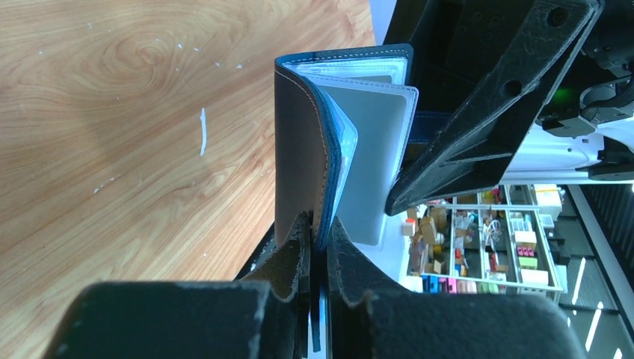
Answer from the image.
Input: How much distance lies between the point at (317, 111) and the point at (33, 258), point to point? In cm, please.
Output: Around 13.6 cm, point to point.
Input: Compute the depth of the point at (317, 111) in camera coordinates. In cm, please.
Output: Roughly 11.0 cm.
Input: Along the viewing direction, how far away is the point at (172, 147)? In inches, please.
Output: Maybe 8.0 in.
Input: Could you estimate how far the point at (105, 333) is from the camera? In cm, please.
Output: Approximately 3.1 cm.
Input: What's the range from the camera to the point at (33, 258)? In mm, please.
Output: 136 mm from the camera.
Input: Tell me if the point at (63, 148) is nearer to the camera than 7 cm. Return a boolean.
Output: false
